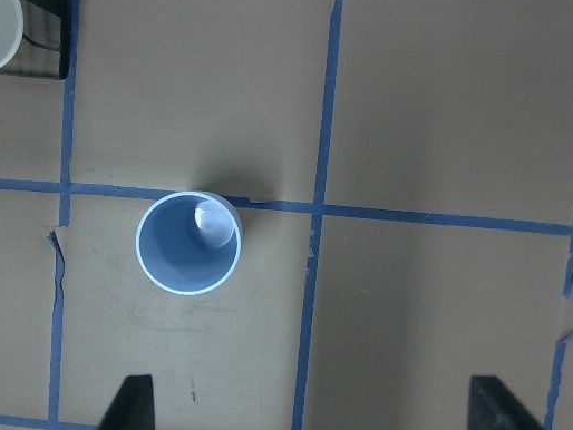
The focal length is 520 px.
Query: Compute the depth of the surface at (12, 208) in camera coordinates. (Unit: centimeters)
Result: The surface at (12, 208) has a depth from the camera of 48.3 cm.
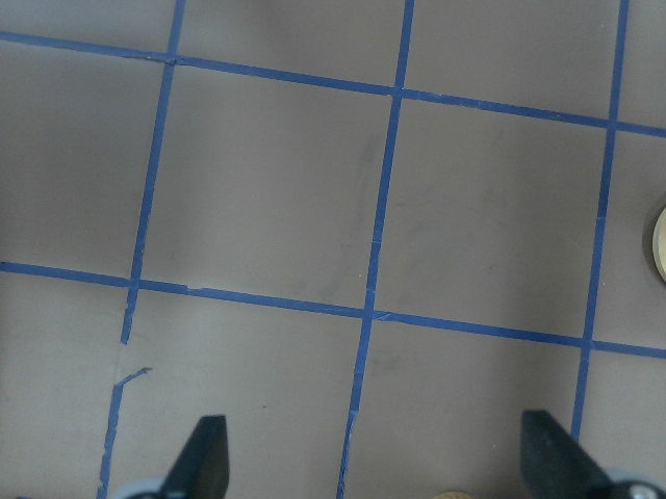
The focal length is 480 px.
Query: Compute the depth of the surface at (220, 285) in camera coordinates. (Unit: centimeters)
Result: The surface at (220, 285) has a depth from the camera of 50.2 cm.
